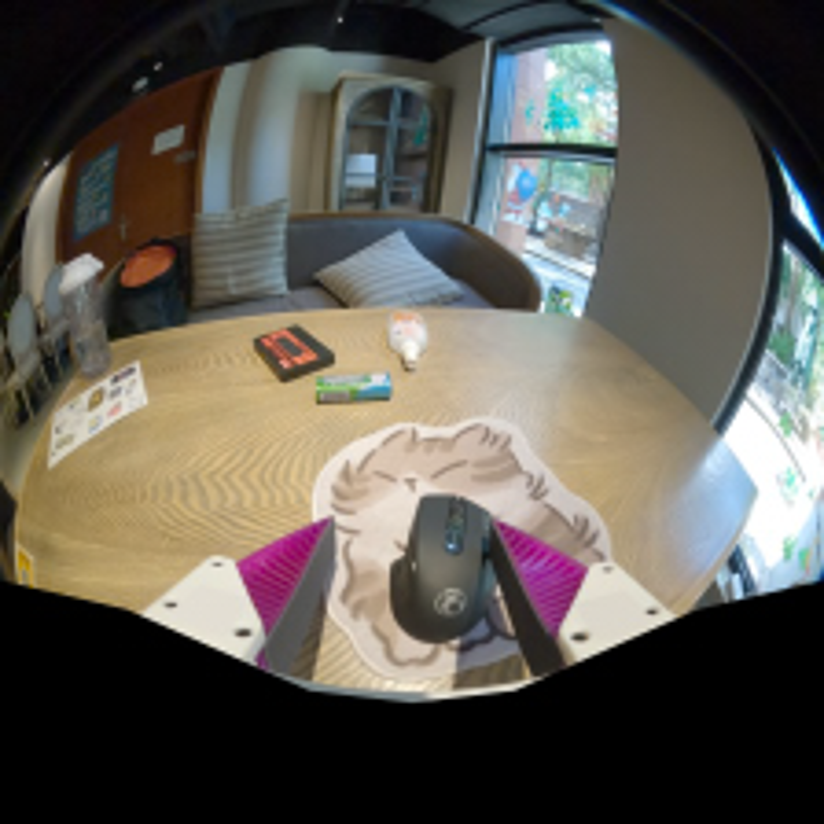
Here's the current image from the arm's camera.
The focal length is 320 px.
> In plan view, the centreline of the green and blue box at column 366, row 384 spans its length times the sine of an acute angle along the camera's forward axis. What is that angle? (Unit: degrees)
Approx. 12°.
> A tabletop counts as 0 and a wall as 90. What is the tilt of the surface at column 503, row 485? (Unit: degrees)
Approx. 1°.
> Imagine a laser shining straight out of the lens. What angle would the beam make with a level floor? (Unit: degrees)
Approx. 39°.
